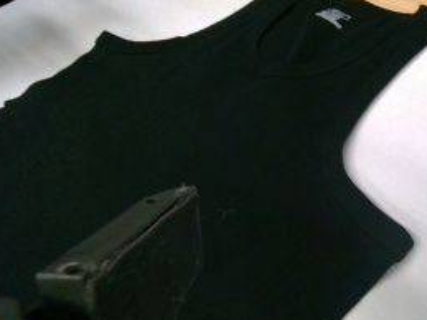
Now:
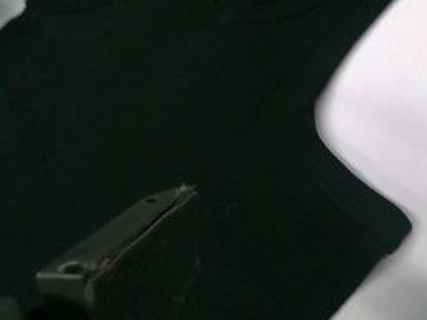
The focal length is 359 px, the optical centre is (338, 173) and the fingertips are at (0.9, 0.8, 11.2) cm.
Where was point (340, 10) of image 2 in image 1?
[361, 73]
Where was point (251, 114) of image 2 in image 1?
[292, 151]
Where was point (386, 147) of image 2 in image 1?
[396, 184]
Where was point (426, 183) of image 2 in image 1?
[425, 212]
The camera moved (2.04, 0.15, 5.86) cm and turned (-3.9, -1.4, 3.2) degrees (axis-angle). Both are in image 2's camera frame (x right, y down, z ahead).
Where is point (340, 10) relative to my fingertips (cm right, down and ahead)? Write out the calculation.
Match in image 1: (361, 73)
Lens distortion: small
Without the rotation = (361, 73) rotated by (3.9, 1.4, -3.2) degrees = (364, 45)
Shift in y = 45 - 10 = 35 px
Pixels from centre = 45 - 173 = -128 px
Depth = (focal length · move down - pixels from centre · move ahead) / shift = (359 · 0.15 - (-128) · 5.86) / 35 = (53.85 - (-750.08)) / 35 = 803.93 / 35 = 23.0 cm
Right of the camera = (x - centre x) · depth / focal length = (340 - 338) · 23.0 / 359 = 0.1 cm
Down from the camera = (y - centre y) · depth / focal length = (10 - 173) · 23.0 / 359 = -10.4 cm
From the fingertips = (right, down, depth) - fingertips = (0.1, -10.4, 23.0) - (0.9, 0.8, 11.2) = (-0.8, -11.2, 11.8) cm
Would closing now pinch that exact spot? no
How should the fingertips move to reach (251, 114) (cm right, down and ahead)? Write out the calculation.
Match in image 1: (292, 151)
Lens distortion: small
Without the rotation = (292, 151) rotated by (3.9, 1.4, -3.2) degrees = (299, 129)
Shift in x = 299 - 251 = 48 px
Pixels from centre = 299 - 338 = -39 px
Depth = (focal length · move right - pixels from centre · move ahead) / shift = (359 · 2.04 - (-39) · 5.86) / 48 = (732.36 - (-228.54)) / 48 = 960.9 / 48 = 20.0 cm
Right of the camera = (x - centre x) · depth / focal length = (251 - 338) · 20.0 / 359 = -4.8 cm
Down from the camera = (y - centre y) · depth / focal length = (114 - 173) · 20.0 / 359 = -3.3 cm
From the fingertips = (right, down, depth) - fingertips = (-4.8, -3.3, 20.0) - (0.9, 0.8, 11.2) = (-5.7, -4.1, 8.8) cm
Would closing now pinch that exact spot? no
